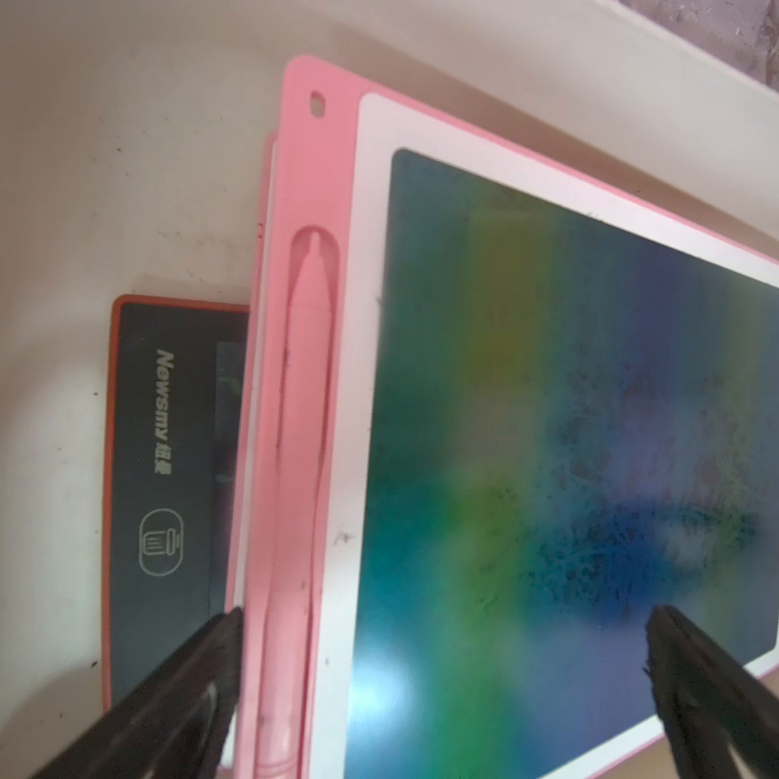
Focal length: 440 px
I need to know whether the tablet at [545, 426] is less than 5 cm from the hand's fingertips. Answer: nope
